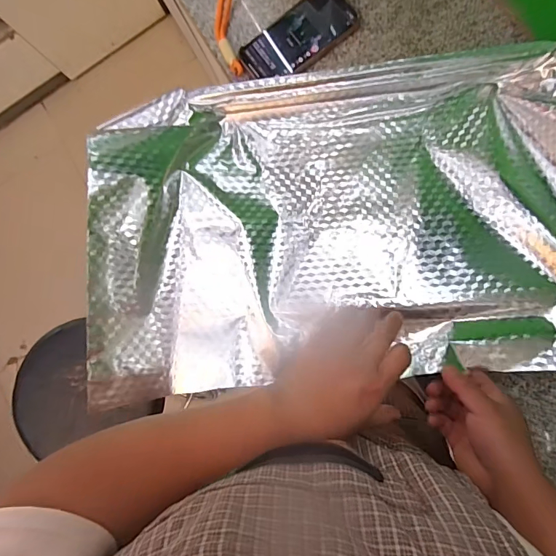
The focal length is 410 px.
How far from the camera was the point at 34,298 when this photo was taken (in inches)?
66.94

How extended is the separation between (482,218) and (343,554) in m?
0.370

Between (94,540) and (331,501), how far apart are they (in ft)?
0.527

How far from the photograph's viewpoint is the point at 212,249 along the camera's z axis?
495 millimetres

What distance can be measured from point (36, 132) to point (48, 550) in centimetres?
163.6

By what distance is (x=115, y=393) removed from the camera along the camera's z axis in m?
0.474

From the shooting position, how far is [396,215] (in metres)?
0.475

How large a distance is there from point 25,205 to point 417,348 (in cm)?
169.6

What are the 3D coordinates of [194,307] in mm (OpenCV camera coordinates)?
(-99, 35, 487)

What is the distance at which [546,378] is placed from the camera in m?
0.447

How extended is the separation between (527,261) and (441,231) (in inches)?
3.70

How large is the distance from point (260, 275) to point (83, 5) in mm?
1236

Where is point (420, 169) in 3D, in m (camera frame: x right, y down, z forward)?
(0.169, -0.129, 0.473)

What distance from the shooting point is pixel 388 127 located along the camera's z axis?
490mm

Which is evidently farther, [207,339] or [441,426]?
[207,339]

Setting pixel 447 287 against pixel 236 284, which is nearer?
pixel 447 287

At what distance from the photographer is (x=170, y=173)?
19.10 inches

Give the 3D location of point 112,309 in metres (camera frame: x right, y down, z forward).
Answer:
(-0.189, 0.036, 0.473)

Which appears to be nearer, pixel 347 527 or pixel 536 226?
pixel 347 527

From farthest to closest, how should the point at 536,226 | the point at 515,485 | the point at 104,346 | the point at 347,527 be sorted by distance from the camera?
the point at 104,346, the point at 536,226, the point at 515,485, the point at 347,527

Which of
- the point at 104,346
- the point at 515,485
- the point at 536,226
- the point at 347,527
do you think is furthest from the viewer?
the point at 104,346

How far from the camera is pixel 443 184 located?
18.13 inches

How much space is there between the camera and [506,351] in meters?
0.412
